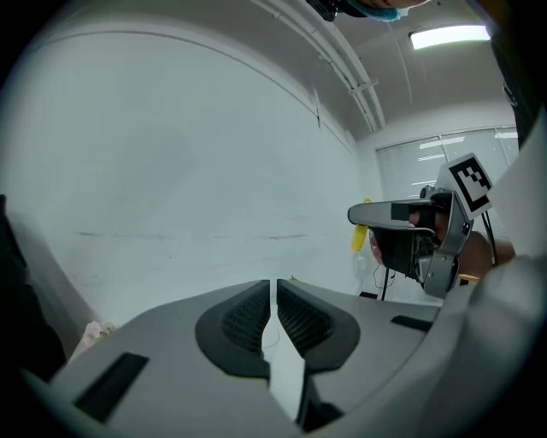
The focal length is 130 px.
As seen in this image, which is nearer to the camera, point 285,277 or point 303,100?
point 285,277

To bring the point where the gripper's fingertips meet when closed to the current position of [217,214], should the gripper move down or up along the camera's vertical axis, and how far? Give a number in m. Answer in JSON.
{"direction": "up", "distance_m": 0.068}

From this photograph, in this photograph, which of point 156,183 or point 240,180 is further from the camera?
point 240,180

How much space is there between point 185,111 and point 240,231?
558 mm

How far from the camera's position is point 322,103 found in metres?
1.267

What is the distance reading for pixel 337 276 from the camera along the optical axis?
1097 mm

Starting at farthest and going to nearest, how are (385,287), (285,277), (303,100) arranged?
1. (385,287)
2. (303,100)
3. (285,277)

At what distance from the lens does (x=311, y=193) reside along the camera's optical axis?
864 mm

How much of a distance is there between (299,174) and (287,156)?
134 millimetres

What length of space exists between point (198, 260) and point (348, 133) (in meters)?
2.572

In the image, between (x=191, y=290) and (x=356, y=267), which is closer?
(x=191, y=290)

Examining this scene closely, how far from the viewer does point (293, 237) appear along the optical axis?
28.71 inches

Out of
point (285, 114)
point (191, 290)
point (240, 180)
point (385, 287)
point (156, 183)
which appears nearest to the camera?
point (156, 183)

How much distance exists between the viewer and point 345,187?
1.308 metres

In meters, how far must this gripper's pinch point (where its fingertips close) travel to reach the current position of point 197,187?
0.456

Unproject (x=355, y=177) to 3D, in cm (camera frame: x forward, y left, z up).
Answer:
(158.2, -113.0, 56.5)

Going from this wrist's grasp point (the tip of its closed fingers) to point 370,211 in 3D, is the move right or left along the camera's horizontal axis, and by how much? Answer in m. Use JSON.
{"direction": "right", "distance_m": 0.113}

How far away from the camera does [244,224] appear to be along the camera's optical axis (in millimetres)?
539

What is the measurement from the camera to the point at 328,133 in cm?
116.5

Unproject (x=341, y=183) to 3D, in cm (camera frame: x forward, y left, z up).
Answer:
(123.6, -70.6, 36.1)

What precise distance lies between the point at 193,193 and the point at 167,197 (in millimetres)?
89

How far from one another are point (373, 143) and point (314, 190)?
1967 millimetres

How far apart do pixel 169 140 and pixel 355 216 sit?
0.593 metres

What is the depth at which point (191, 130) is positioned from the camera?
40.0 centimetres

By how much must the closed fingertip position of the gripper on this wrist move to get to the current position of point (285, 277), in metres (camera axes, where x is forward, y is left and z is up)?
(0.564, -0.059, -0.275)

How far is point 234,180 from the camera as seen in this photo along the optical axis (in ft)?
1.705

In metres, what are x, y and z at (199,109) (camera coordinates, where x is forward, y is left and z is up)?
(0.408, 0.317, 0.466)
